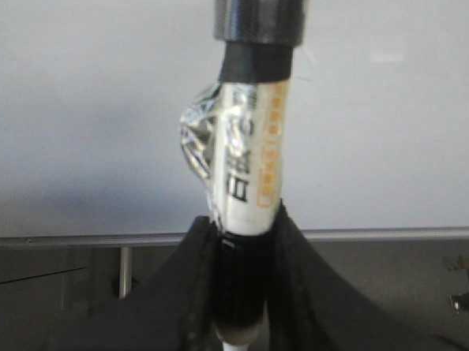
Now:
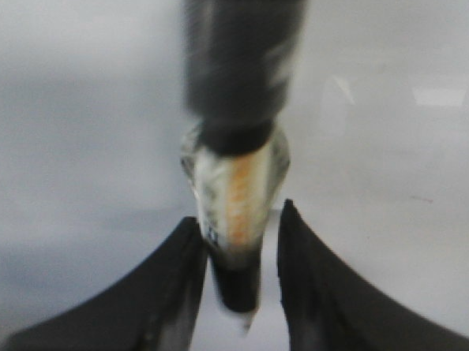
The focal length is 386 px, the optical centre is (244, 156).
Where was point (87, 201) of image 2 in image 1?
[96, 98]
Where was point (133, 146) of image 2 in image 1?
[123, 55]
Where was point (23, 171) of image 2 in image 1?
[56, 77]
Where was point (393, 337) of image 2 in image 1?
on the gripper
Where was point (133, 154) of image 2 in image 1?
[123, 60]
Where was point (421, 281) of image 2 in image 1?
[315, 147]
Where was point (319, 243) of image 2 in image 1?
on the gripper
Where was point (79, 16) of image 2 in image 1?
out of view
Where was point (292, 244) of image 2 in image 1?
on the gripper
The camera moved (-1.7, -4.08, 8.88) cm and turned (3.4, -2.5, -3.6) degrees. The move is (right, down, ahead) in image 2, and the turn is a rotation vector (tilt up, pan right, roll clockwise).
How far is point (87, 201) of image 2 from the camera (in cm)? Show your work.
Match in image 1: (96, 98)
Lens distortion: small
With the camera's turn undone = (96, 98) rotated by (-3.4, 2.5, 3.6) degrees = (119, 114)
Shift in y = 114 − 201 = -87 px
Pixels from centre = 114 − 156 = -42 px
Depth = (focal length × move down − pixels from centre × move ahead) / shift = (386 × (-4.08) − (-42) × 8.88) / (-87) = (-1574.88 − (-372.96)) / (-87) = -1201.92 / (-87) = 13.8 cm
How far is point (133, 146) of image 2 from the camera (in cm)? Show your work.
Match in image 1: (123, 55)
Lens distortion: small
With the camera's turn undone = (123, 55) rotated by (-3.4, 2.5, 3.6) degrees = (148, 74)
Shift in y = 74 − 146 = -72 px
Pixels from centre = 74 − 156 = -82 px
Depth = (focal length × move down − pixels from centre × move ahead) / shift = (386 × (-4.08) − (-82) × 8.88) / (-72) = (-1574.88 − (-728.16)) / (-72) = -846.72 / (-72) = 11.8 cm
